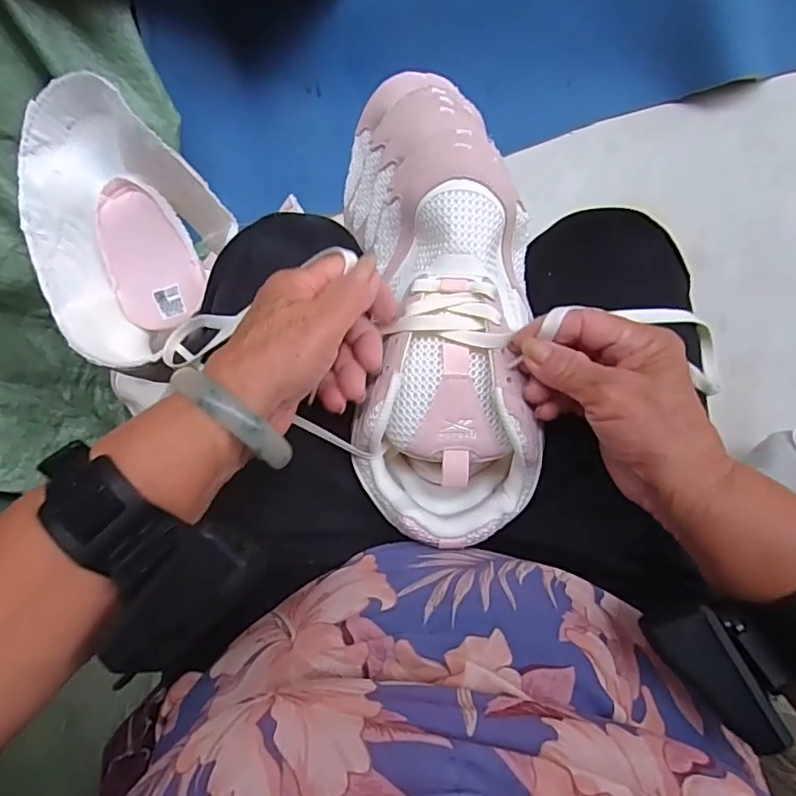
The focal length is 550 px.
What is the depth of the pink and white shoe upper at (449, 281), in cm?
35.6
